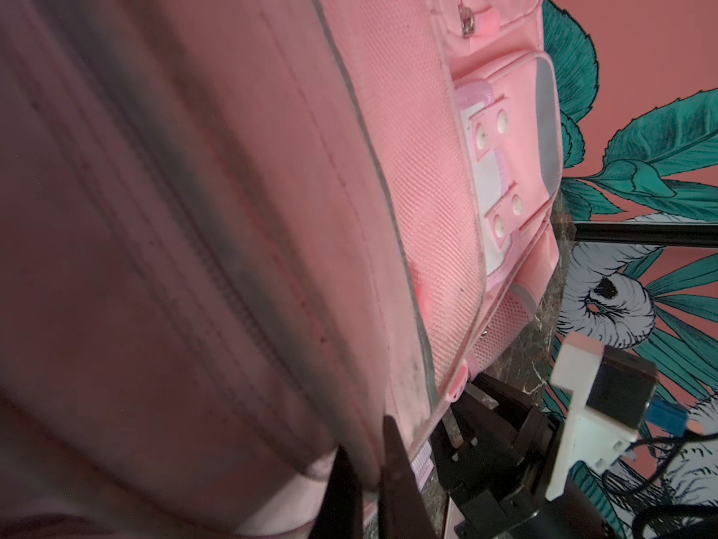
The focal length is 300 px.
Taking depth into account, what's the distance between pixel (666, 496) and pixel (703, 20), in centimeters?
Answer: 61.6 cm
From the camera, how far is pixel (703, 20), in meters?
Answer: 0.270 m
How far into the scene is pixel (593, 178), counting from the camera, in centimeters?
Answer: 51.2 cm
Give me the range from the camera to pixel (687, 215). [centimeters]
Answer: 51.3 cm
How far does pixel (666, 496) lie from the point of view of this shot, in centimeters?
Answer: 47.3 cm
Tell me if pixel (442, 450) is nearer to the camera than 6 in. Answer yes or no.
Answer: no
